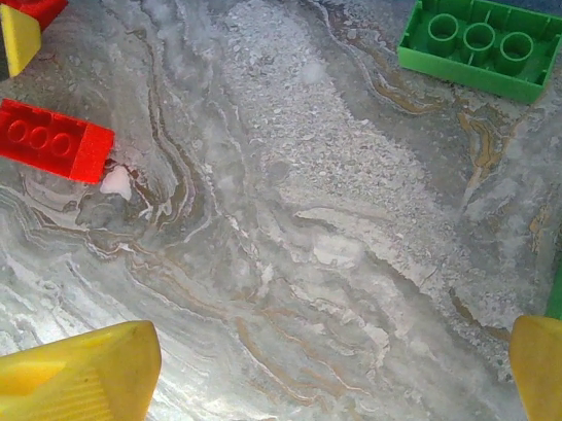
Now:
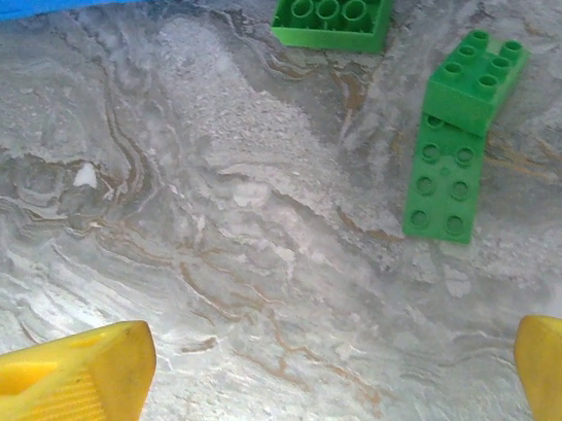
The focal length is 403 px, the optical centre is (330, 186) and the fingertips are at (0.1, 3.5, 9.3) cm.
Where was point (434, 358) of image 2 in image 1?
out of view
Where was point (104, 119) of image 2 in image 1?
[145, 114]
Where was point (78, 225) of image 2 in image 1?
[103, 244]
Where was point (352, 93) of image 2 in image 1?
[484, 147]
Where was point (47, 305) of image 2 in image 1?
[58, 335]
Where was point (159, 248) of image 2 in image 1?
[208, 294]
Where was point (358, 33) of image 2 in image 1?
[520, 80]
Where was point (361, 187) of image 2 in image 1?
[484, 271]
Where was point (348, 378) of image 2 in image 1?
out of view
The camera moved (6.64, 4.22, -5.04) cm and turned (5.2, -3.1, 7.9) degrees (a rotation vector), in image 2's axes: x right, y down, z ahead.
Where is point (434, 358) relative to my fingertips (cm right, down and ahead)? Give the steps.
In image 1: out of view, so can't triangulate
Depth ≈ 19.3 cm
Right of the camera = (x - centre x) * depth / focal length = (434 - 330) * 19.3 / 403 = 5.0 cm
Down from the camera = (y - centre y) * depth / focal length = (358 - 186) * 19.3 / 403 = 8.2 cm
From the fingertips = (right, down, depth) - fingertips = (5.0, 8.2, 19.3) - (0.1, 3.5, 9.3) = (4.9, 4.7, 10.0) cm
Would the fingertips close on that exact spot? no
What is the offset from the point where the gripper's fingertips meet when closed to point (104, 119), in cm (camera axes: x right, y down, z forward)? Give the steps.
In image 1: (145, 114)
Lens distortion: small
Without the rotation = (145, 114) rotated by (-5.2, 3.1, -7.9) degrees = (167, 176)
Shift in x = 167 - 104 = 63 px
Pixels from centre = 167 - 330 = -163 px
Depth = (focal length * move right - pixels from centre * move ahead) / shift = (403 * 6.64 - (-163) * (-5.04)) / 63 = (2675.92 - 821.52) / 63 = 1854.4 / 63 = 29.4 cm
Right of the camera ≈ -16.6 cm
Down from the camera ≈ -4.9 cm
From the fingertips = (right, down, depth) - fingertips = (-16.6, -4.9, 29.4) - (0.1, 3.5, 9.3) = (-16.7, -8.4, 20.1) cm
Would the fingertips close on that exact spot? no
